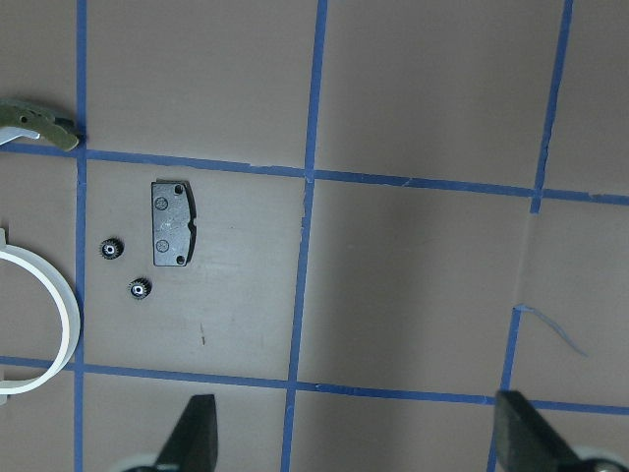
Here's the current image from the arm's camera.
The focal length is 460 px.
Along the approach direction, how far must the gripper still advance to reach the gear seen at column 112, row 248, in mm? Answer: About 327 millimeters.
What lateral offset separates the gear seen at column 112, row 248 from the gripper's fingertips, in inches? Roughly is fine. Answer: Left by 9 inches.
